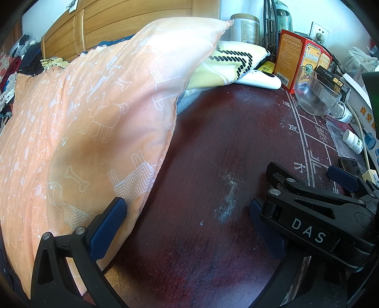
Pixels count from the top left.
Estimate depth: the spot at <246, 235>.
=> Somewhere near 0.085 metres.
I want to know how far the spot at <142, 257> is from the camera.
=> About 0.076 metres from the camera.
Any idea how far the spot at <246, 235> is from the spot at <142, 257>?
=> 0.072 metres
